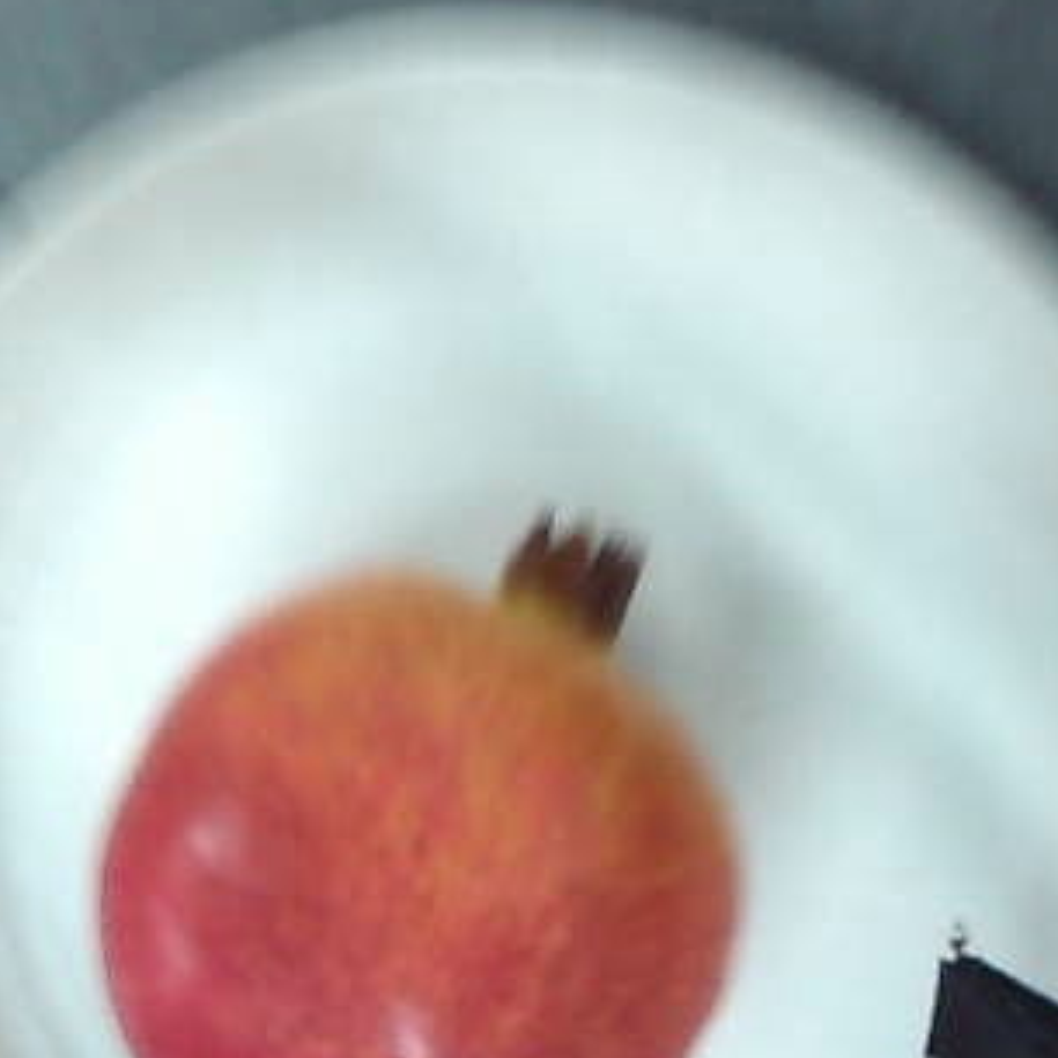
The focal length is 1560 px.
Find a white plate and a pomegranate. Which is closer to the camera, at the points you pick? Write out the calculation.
White plate: pixel (417, 279), depth ≈ 21.4 cm
Pomegranate: pixel (417, 889), depth ≈ 15.1 cm
Comparison: 15.1 < 21.4
Answer: pomegranate
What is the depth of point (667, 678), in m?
0.218
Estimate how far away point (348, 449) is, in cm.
22.5
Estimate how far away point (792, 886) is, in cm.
21.5
